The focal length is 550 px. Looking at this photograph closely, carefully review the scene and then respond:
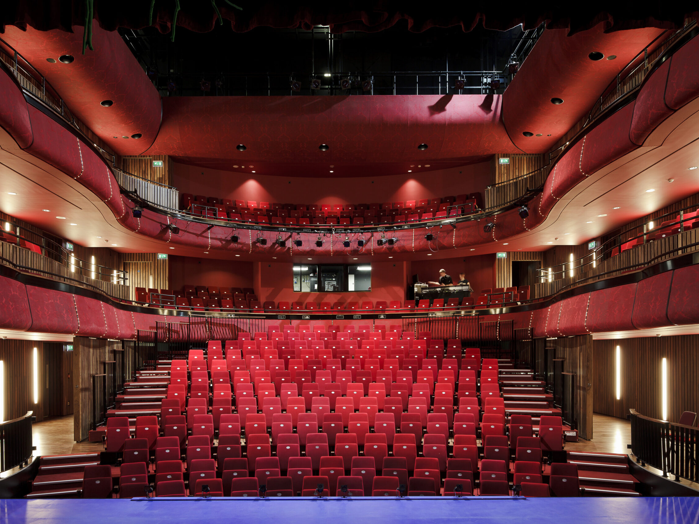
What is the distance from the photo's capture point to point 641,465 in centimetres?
677

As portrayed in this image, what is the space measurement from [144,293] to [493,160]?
10.1 metres

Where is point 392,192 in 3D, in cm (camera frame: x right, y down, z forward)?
(140, -227, 1789)

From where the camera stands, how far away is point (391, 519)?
3169mm

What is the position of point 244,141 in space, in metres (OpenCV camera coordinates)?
(-2.80, -3.20, 14.58)

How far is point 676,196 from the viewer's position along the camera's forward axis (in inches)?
388

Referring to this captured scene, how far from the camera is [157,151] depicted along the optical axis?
1510 cm

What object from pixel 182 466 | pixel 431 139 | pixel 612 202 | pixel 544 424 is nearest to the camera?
pixel 182 466

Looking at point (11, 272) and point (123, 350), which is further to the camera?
point (123, 350)

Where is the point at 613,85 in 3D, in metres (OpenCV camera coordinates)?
(5.38, -3.62, 11.42)

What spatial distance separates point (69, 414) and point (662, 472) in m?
11.4

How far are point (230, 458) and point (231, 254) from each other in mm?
10285

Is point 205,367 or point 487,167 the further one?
point 487,167

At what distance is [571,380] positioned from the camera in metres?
9.64

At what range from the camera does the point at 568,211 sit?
10.9 meters

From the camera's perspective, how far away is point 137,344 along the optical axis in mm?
11854

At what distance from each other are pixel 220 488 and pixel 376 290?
38.4 feet

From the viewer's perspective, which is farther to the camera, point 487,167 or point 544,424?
point 487,167

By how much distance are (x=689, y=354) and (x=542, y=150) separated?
7716 millimetres

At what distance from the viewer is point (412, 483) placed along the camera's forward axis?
5926mm

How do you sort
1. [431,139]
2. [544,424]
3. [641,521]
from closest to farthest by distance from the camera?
1. [641,521]
2. [544,424]
3. [431,139]

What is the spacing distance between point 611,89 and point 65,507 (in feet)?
39.1

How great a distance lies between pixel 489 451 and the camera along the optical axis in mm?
7001
